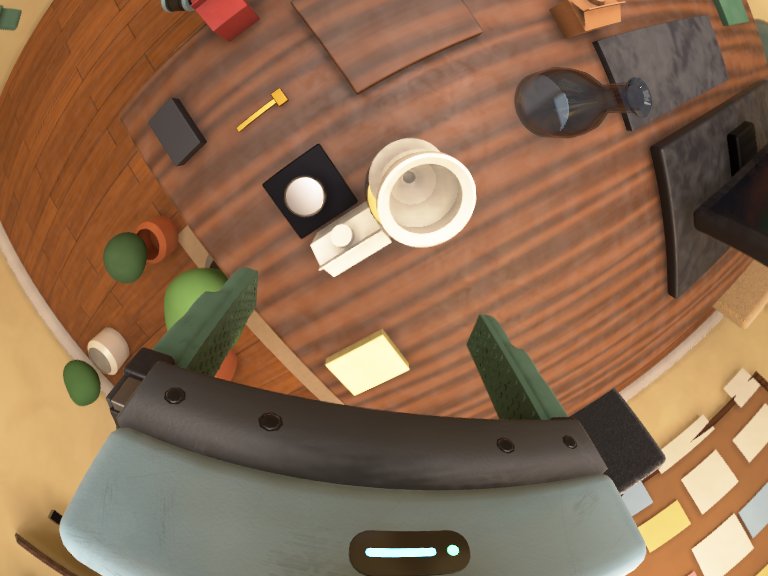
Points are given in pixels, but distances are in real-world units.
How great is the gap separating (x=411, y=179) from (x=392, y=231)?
8.9cm

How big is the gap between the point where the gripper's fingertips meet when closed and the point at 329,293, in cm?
39.5

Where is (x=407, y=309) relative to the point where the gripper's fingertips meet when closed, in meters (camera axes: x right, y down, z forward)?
(0.049, 0.027, 0.407)

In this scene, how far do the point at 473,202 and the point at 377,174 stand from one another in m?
0.107

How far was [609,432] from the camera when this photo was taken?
0.889m

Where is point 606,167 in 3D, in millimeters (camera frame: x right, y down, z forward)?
(413, -224, 453)

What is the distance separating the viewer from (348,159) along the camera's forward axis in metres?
0.441

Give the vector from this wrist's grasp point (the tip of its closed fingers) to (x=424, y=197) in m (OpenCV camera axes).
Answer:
(0.051, -0.108, 0.175)

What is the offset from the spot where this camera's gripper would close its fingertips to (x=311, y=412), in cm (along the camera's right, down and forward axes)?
(-0.7, 1.4, -9.3)

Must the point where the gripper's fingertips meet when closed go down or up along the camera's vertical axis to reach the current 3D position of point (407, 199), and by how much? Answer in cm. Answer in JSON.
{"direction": "up", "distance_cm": 10.6}

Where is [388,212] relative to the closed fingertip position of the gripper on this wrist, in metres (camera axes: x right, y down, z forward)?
(0.011, -0.078, 0.122)

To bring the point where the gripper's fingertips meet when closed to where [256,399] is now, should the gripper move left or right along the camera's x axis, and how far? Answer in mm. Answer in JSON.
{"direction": "left", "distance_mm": 19}

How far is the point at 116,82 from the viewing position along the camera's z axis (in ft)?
2.742

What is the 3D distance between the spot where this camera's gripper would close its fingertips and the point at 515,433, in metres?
0.098

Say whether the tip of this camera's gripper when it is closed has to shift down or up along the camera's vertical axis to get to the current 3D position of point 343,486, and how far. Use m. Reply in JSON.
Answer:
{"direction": "down", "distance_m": 0.022}

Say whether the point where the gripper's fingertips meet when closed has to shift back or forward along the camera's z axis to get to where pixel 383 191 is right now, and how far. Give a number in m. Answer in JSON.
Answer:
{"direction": "forward", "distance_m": 0.103}

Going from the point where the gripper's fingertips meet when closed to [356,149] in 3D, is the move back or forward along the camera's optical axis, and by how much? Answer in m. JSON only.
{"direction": "forward", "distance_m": 0.283}

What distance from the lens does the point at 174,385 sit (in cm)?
5.3

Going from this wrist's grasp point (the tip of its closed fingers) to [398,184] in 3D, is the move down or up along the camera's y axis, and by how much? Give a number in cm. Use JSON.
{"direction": "up", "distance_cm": 12.2}

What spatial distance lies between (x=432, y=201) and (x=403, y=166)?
8.6cm
